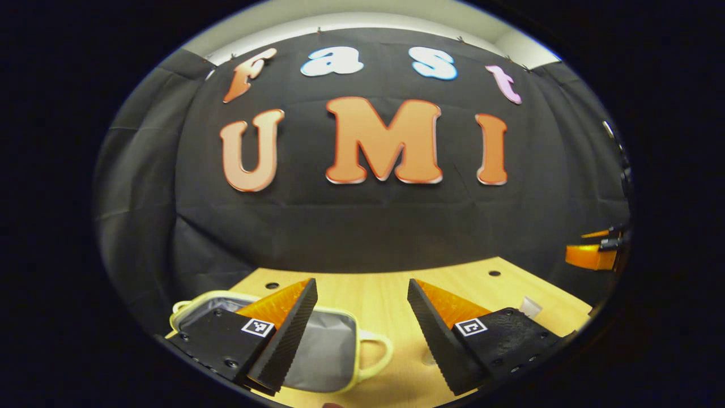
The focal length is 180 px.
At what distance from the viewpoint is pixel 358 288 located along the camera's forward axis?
580mm

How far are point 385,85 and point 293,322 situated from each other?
0.70 meters

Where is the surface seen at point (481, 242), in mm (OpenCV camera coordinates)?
(516, 171, 644)

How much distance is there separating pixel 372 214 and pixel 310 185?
0.765 ft

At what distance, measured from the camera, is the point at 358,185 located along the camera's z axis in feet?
1.89

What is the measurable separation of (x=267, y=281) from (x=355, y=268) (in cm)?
37.0

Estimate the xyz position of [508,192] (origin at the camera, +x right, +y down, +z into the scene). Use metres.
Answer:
(0.632, -0.073, 0.589)

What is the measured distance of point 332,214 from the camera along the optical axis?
60.0cm

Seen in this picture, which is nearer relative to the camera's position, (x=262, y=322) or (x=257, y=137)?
(x=262, y=322)

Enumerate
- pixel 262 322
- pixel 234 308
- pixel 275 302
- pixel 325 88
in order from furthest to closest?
pixel 325 88, pixel 234 308, pixel 275 302, pixel 262 322

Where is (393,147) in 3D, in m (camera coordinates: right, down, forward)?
(0.100, -0.218, 0.538)

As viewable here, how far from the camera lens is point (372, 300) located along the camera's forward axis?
0.50m

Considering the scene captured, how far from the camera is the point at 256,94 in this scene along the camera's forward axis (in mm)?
493

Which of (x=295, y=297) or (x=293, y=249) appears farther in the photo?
(x=293, y=249)

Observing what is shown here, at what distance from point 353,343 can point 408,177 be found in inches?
21.82

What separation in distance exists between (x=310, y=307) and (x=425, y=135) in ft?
1.98

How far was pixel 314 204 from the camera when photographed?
58.9 centimetres

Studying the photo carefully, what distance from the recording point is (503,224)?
0.62 m

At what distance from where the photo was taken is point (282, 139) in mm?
531

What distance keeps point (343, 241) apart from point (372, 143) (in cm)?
38.7

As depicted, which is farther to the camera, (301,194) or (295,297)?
(301,194)

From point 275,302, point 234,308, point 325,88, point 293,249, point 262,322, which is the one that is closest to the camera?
point 262,322

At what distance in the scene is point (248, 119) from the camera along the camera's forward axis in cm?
51.4
